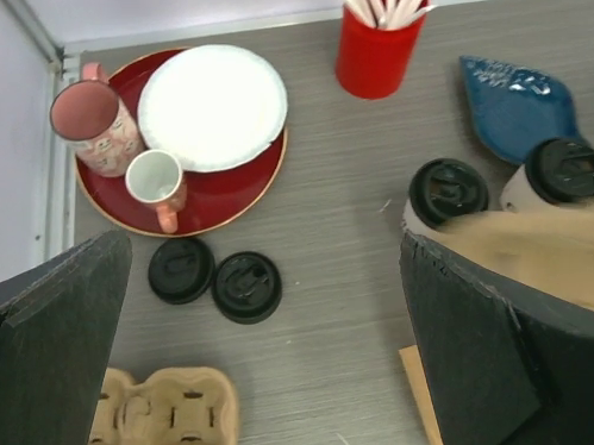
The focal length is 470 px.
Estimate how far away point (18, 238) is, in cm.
62.7
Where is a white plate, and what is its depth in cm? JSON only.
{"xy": [214, 101], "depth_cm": 67.8}
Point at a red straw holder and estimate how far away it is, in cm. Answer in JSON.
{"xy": [373, 56], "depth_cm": 61.3}
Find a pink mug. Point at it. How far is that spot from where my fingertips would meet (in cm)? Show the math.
Where the fingertips would meet: at (264, 238), depth ≈ 14.9 cm
Pink mug: at (89, 116), depth ≈ 56.6 cm
Ahead = object depth − fingertip depth = 56.6 − 14.9 = 41.7 cm
Right of the fingertips ≈ -22.1 cm
Down from the fingertips ≈ -9.7 cm
Straight-line distance = √(ahead² + right² + down²) = √(41.7² + (-22.1)² + (-9.7)²) = 48.2 cm
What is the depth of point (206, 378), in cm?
49.8
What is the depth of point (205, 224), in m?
0.628
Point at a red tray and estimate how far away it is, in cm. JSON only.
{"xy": [219, 196], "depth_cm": 64.4}
